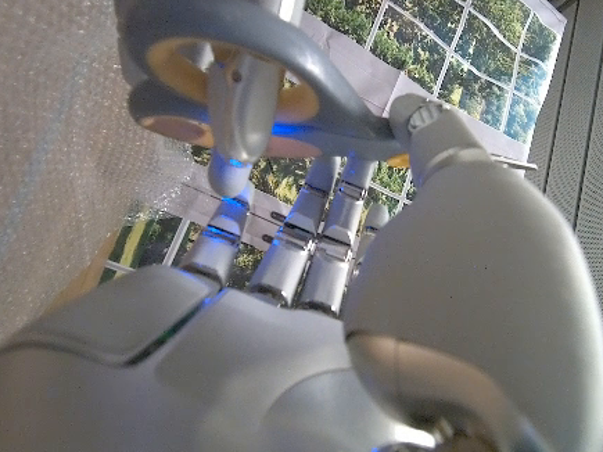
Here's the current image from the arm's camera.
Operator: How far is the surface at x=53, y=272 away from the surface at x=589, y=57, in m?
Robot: 2.140m
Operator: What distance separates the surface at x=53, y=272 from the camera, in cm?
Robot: 45.9cm
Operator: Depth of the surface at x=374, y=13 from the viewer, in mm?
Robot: 708mm
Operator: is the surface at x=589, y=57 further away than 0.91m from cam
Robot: yes
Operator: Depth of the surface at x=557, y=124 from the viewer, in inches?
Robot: 55.4in
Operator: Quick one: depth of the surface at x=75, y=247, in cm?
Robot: 48.8cm
